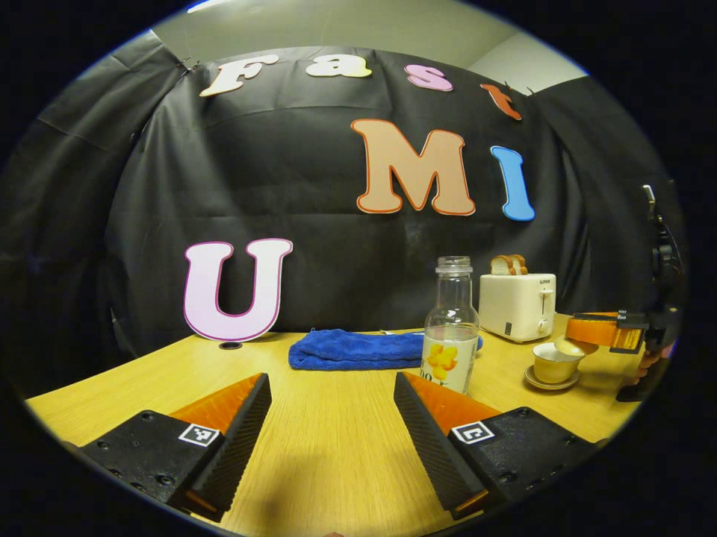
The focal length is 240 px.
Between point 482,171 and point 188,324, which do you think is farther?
point 482,171

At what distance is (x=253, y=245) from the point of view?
634mm

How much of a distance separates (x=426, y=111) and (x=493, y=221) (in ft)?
1.632

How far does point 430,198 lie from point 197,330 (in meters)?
0.768

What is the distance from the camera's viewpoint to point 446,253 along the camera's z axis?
0.700 meters

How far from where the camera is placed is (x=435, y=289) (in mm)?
707

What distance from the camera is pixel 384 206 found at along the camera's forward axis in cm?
63.2

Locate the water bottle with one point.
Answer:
(449, 328)

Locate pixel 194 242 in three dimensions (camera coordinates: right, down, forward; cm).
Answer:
(-49.7, -9.6, 60.5)

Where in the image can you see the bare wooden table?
(324, 462)

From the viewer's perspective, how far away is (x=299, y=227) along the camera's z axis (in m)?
0.643

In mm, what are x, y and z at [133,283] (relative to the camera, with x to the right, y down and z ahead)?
(-641, 47, 459)

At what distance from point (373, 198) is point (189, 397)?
640 millimetres

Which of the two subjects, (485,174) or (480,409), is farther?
(485,174)

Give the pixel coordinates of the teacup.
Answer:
(553, 368)

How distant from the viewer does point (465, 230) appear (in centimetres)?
70.1

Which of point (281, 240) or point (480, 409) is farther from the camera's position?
point (281, 240)

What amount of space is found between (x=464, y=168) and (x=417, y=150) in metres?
0.174

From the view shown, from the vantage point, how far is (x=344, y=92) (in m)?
0.618

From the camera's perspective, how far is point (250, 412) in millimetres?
89
